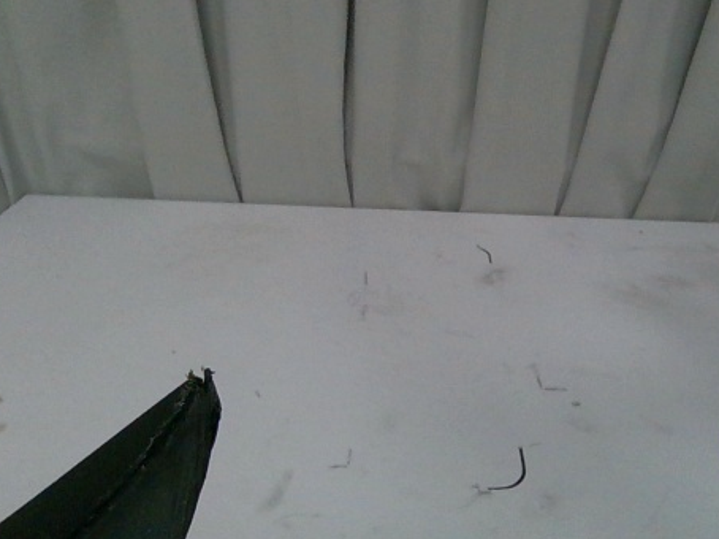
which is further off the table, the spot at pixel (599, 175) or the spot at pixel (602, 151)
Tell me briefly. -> The spot at pixel (602, 151) is higher.
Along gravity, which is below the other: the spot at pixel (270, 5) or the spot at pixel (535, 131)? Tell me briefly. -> It's the spot at pixel (535, 131).
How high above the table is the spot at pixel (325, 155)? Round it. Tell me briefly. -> Its height is 7 centimetres.
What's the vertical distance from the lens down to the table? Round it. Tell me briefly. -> The camera is at 33 centimetres.
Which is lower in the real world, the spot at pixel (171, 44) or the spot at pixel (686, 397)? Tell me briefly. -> The spot at pixel (686, 397) is lower.
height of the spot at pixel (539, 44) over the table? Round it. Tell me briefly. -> Its height is 19 centimetres.
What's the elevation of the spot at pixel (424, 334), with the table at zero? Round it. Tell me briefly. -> Its height is 0 centimetres.
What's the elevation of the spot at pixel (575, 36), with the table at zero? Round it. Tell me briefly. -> Its height is 20 centimetres.
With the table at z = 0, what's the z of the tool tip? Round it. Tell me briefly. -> The drop is 26 centimetres.
